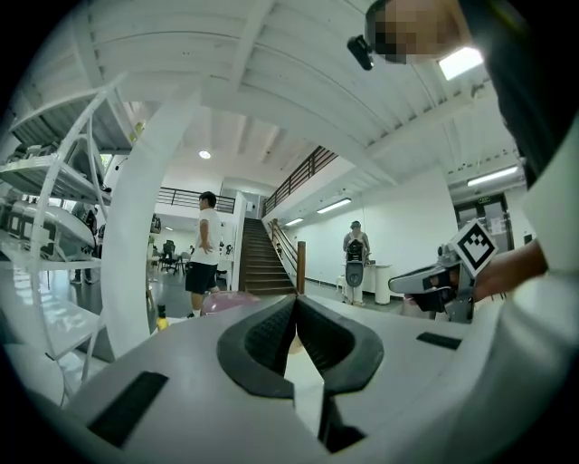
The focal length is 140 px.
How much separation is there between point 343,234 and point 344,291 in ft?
5.152

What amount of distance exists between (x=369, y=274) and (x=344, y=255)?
1014 millimetres

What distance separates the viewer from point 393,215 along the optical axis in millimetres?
2521

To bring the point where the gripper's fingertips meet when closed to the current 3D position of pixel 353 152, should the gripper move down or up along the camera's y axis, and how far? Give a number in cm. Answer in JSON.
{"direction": "up", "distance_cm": 119.1}

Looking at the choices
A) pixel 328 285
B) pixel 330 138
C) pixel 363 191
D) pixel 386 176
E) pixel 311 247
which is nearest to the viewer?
pixel 330 138

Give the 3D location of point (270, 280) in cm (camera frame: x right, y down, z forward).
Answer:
(-54.8, 125.0, 322.1)

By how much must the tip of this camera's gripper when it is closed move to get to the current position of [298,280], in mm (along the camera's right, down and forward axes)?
(131, 1153, 3020)

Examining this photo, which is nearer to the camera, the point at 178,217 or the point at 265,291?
the point at 265,291

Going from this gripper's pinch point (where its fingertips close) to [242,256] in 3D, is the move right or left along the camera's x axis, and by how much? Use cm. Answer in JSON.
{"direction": "left", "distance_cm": 101.5}

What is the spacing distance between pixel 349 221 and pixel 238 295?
3.602 meters

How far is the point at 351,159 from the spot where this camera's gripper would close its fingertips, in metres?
2.283

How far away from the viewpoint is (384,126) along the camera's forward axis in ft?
4.556

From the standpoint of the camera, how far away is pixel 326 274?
4136 millimetres

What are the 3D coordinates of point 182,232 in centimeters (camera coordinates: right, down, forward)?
(-511.3, 11.8, 527.2)

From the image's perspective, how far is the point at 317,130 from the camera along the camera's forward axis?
1.492 metres

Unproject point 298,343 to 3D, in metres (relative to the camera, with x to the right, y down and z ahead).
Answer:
(0.022, 0.513, 0.507)

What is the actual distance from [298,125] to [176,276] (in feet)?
16.127

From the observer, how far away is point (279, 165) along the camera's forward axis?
7.484 metres

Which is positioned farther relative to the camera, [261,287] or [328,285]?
[328,285]

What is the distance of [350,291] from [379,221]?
5.556 ft

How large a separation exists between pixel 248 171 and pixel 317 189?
18.301 feet

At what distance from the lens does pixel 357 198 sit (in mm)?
3424

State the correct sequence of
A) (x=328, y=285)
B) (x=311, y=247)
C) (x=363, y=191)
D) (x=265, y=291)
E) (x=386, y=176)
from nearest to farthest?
(x=386, y=176), (x=265, y=291), (x=363, y=191), (x=328, y=285), (x=311, y=247)

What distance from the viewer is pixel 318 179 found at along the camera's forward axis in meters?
2.942

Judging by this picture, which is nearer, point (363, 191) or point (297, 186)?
point (363, 191)

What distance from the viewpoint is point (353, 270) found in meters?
2.410

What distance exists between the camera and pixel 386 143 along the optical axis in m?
1.533
